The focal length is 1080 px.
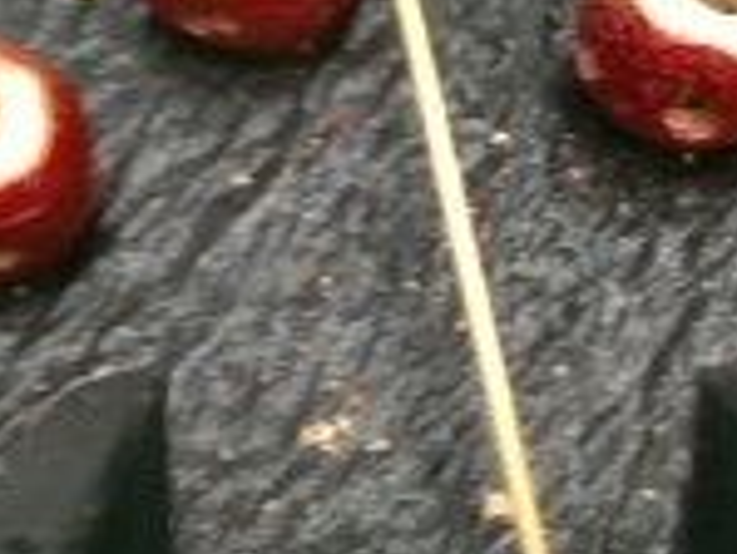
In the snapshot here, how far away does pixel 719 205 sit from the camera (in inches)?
5.59

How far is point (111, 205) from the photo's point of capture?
0.447 ft

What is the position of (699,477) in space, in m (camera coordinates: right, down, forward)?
(0.029, 0.018, 0.094)

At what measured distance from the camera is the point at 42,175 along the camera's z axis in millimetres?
118

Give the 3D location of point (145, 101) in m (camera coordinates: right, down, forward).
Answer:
(-0.029, -0.023, 0.143)

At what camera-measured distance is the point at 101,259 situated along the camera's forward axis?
133 millimetres

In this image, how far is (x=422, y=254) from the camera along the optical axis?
0.137 meters

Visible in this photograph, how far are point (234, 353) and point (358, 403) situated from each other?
0.053 ft

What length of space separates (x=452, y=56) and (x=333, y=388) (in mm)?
50

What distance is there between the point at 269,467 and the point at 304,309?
0.021 metres

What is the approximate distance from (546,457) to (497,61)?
0.055 meters

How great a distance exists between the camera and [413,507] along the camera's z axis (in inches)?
4.84

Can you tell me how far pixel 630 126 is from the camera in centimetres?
14.0

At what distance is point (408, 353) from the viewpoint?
13.1 cm

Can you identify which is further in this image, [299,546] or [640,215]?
[640,215]

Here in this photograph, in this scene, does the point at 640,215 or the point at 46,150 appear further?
the point at 640,215

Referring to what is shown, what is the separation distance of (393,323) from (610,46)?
0.042 meters

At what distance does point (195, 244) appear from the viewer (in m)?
0.135

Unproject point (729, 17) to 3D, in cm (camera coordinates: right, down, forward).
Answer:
(4.2, -3.0, 13.0)

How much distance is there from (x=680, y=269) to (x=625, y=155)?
0.017 m
